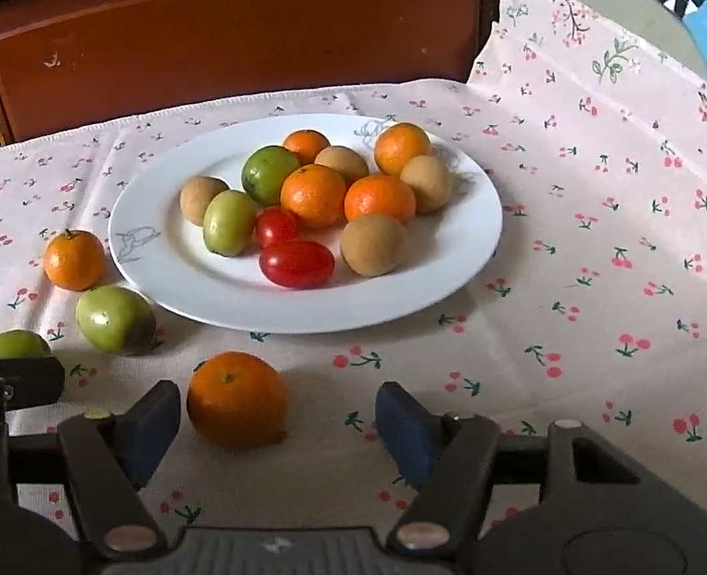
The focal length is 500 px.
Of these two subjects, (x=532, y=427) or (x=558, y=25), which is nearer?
(x=532, y=427)

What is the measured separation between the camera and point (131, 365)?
0.597ft

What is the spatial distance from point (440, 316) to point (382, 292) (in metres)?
0.03

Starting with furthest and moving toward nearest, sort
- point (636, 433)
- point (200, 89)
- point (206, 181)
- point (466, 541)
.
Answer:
1. point (200, 89)
2. point (206, 181)
3. point (636, 433)
4. point (466, 541)

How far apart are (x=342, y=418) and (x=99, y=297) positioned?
10.8 centimetres

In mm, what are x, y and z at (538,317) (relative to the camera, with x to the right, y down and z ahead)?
(80, 13, 203)

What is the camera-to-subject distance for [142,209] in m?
0.25

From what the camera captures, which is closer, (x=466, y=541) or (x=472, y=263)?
(x=466, y=541)

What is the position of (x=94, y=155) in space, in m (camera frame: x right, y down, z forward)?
(-0.194, -0.101, 0.330)

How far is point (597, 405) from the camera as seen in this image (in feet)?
0.54

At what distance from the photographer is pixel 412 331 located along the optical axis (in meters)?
0.20

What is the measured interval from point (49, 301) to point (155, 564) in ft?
0.67

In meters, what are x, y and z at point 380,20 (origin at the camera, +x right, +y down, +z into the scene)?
(0.029, -0.220, 0.371)

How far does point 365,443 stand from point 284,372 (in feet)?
0.14

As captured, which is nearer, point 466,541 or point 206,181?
point 466,541

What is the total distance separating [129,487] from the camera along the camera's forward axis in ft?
0.21

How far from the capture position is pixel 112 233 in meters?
0.22

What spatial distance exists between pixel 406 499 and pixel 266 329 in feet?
0.27

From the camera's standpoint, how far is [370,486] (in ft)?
0.47

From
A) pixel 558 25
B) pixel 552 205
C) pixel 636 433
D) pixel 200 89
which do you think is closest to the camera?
pixel 636 433

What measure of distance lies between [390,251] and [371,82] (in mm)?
259

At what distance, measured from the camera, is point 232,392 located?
146 millimetres

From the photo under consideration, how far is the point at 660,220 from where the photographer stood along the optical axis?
0.25 meters
